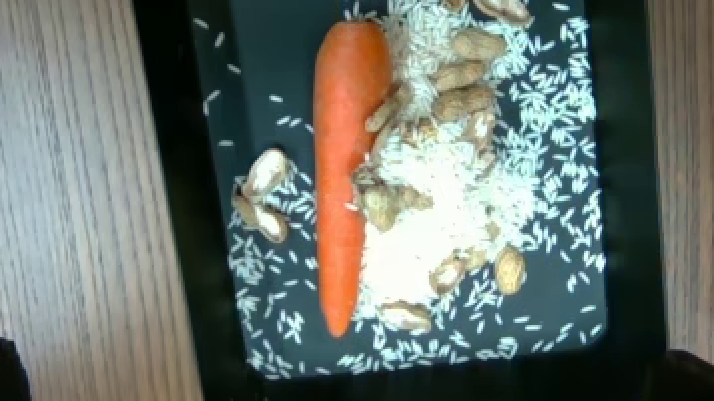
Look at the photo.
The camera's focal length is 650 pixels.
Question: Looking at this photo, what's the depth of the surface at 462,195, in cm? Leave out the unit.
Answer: 27.5

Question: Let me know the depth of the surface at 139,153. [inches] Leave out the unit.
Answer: 11.4

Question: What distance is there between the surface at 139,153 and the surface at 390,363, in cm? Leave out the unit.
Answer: 15.0

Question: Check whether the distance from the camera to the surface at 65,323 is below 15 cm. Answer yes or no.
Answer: No

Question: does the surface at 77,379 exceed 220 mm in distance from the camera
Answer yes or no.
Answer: Yes

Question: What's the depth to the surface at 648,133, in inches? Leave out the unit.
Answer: 11.0

